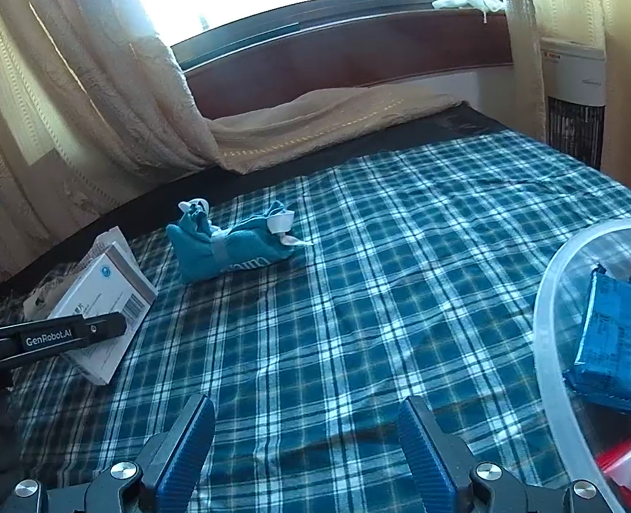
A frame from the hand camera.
Depth of the spot at pixel (479, 158) from the viewer? In centimeters, please. Answer: Close to 34.3 cm.
Measure how far the spot at pixel (73, 272) and the spot at pixel (476, 232) are from each other. In centimeters, please. Answer: Close to 37.5 cm.
From this vantage point, how far off is the spot at pixel (475, 196)? In centimeters, please. Answer: About 28.4 cm from the camera.
